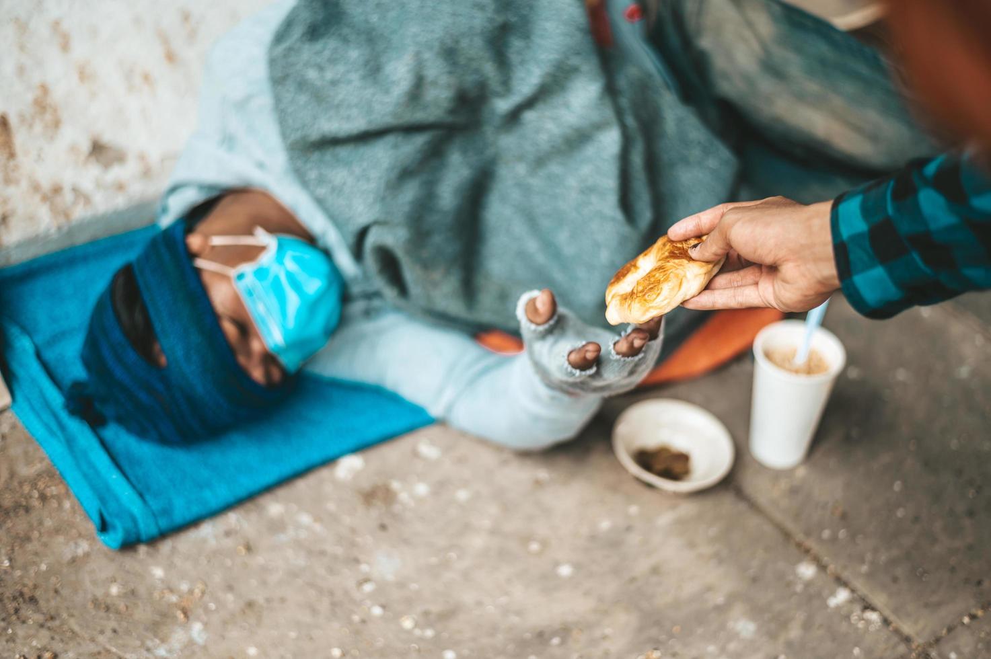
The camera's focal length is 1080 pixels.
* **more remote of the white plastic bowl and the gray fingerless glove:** white plastic bowl
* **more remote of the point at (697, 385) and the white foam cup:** point at (697, 385)
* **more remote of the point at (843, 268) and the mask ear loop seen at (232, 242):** mask ear loop seen at (232, 242)
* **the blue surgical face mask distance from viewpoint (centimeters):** 86.7
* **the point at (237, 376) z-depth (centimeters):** 83.9
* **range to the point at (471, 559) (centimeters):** 81.2
